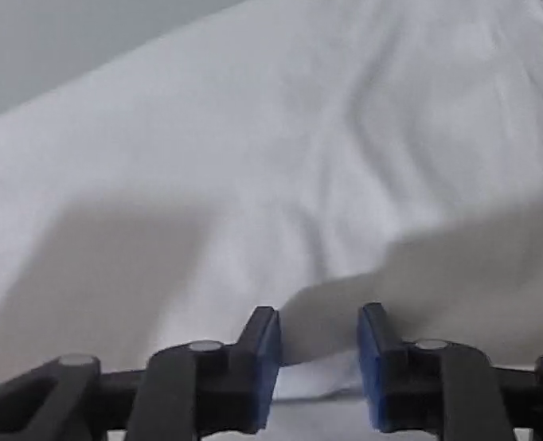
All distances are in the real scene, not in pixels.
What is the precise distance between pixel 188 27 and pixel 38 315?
15.2cm

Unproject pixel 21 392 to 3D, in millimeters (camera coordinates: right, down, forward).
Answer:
(-38, 26, 81)

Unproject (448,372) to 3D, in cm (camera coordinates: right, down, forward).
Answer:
(2.7, 2.4, 8.7)

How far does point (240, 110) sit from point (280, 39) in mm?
39

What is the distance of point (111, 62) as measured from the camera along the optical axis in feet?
0.98

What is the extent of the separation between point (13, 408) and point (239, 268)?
0.362ft

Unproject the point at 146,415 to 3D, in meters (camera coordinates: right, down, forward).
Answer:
(-0.017, 0.026, 0.074)

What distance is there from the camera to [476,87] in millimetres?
180

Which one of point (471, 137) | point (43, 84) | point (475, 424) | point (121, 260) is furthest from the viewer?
point (43, 84)

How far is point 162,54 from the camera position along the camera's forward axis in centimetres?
27.7

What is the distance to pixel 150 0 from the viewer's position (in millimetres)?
315

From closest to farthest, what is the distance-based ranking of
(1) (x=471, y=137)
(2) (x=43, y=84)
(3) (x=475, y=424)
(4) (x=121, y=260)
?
(3) (x=475, y=424), (1) (x=471, y=137), (4) (x=121, y=260), (2) (x=43, y=84)

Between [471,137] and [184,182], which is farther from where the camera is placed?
[184,182]

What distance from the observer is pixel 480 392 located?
0.258 feet

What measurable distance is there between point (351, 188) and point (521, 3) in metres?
0.10

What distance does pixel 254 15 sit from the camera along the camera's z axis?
0.26 meters

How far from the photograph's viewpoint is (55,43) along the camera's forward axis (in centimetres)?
34.5

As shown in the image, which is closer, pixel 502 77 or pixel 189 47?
pixel 502 77

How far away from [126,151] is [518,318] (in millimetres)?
177

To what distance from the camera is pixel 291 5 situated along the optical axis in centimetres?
25.1

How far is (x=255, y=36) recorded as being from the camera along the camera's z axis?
24.8 centimetres
